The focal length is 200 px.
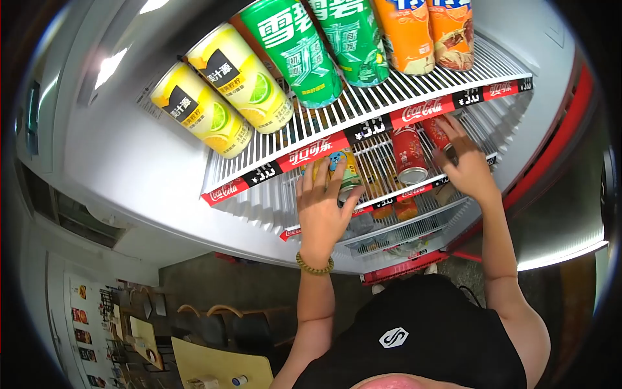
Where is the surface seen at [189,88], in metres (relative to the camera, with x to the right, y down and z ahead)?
(-0.127, -0.113, 0.156)

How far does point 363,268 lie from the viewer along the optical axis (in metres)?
1.145

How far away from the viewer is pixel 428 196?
53.8cm

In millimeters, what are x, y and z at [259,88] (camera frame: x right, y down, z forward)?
(-54, -113, 179)

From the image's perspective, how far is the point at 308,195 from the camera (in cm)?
34.2

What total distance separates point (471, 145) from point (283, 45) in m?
0.333

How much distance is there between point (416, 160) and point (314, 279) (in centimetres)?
28.0

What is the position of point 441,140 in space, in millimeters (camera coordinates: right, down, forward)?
(239, -104, 301)

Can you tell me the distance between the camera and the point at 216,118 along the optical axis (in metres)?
0.195

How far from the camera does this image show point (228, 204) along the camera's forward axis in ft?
0.963

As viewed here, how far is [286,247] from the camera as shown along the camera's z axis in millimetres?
428

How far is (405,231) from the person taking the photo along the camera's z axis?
926 mm

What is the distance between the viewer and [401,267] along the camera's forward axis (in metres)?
1.081

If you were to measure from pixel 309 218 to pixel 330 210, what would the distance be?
0.122ft

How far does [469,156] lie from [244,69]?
1.165 ft

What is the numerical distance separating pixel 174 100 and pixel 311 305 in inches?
16.30

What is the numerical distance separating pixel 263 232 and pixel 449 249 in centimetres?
108.9

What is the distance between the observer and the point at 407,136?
1.072ft
